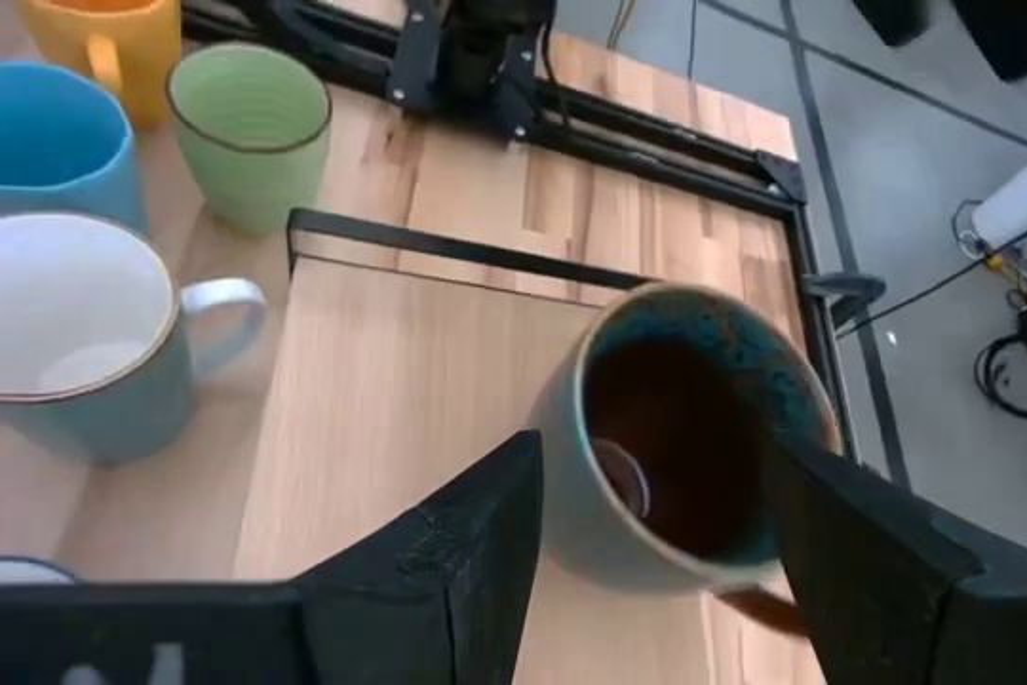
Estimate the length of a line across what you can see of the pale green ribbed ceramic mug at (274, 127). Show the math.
Actual size: about 8.8 cm
Edge pixels: (186, 157), (332, 108)
Size in pixels = sqrt((332 - 186)^2 + (157 - 108)^2) = 154 px
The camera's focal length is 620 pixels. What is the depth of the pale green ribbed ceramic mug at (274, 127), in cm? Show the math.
Depth = focal length * actual size / size in pixels = 620 * 8.8 / 154 = 35.4 cm
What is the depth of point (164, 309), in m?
0.28
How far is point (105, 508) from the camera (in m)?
0.33
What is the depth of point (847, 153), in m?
2.46
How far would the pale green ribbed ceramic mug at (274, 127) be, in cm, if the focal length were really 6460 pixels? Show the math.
Depth = focal length * actual size / size in pixels = 6460 * 8.8 / 154 = 369.1 cm
